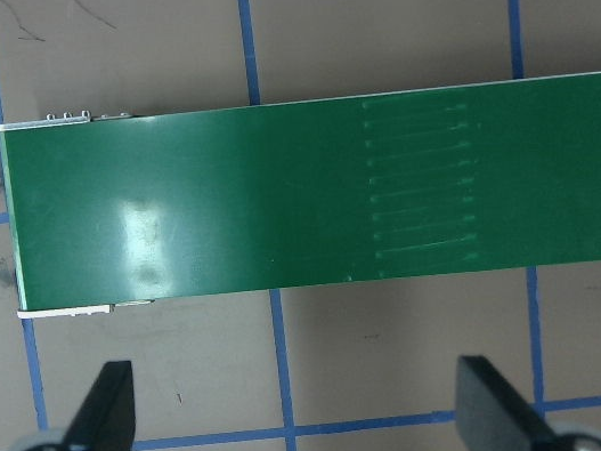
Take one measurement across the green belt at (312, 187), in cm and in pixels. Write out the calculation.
True size ≈ 15.0 cm
Endpoints: (304, 102), (322, 283)
Apparent size = sqrt((322 - 304)^2 + (283 - 102)^2) = 182 px
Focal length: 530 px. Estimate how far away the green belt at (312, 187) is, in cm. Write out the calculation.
Depth = focal length * true size / apparent size = 530 * 15.0 / 182 = 43.7 cm
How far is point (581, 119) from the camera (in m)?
0.423
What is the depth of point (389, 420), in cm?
51.2
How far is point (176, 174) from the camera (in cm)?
43.4
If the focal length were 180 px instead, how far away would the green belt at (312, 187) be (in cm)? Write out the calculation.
Depth = focal length * true size / apparent size = 180 * 15.0 / 182 = 14.8 cm
